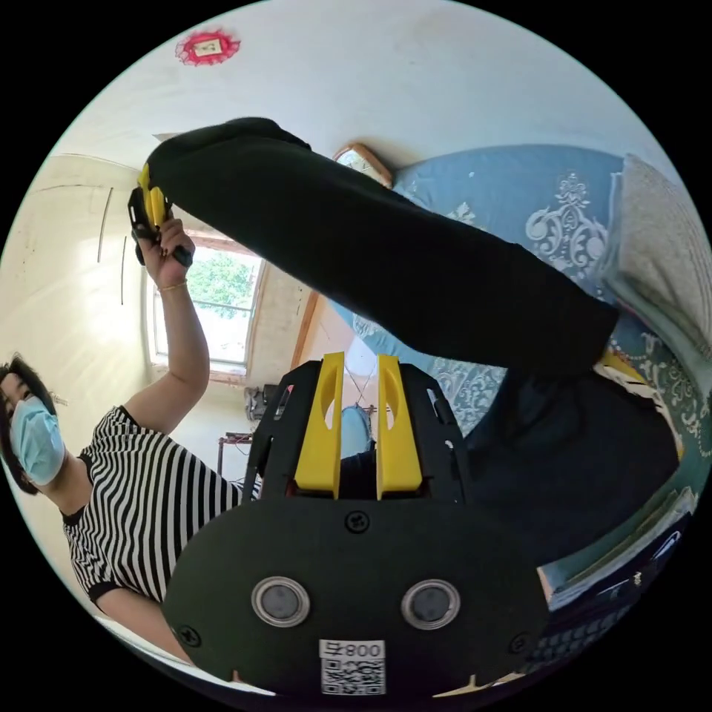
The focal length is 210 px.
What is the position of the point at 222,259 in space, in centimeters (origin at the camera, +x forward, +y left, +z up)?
(212.0, 174.8, 128.3)

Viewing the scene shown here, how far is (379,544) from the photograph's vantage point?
39 millimetres

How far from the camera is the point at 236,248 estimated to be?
79.63 inches

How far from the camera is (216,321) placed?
8.236 feet

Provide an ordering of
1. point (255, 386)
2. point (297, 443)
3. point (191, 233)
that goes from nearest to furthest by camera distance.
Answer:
point (297, 443)
point (191, 233)
point (255, 386)

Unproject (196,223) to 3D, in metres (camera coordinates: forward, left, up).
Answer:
(1.666, 1.928, 1.617)

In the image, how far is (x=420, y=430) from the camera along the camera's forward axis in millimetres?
75

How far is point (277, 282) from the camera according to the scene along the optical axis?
2.46 meters

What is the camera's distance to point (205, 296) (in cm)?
227.4

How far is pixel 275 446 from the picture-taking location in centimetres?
6.8

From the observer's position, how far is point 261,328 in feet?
8.82

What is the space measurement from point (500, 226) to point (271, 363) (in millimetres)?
3135

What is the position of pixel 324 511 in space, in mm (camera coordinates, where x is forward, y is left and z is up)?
(46, 10, -39)

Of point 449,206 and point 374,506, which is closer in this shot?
point 374,506

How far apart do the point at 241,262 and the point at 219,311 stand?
0.75 meters

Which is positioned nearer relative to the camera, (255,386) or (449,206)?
(449,206)

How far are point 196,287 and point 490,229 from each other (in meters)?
3.13

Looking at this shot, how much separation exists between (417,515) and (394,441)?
1.17 inches

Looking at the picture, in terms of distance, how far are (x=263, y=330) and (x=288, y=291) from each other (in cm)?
64.2

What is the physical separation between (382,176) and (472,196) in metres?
0.54

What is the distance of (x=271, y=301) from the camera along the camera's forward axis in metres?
2.56

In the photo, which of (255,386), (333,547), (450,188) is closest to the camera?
(333,547)

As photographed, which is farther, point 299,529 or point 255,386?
point 255,386
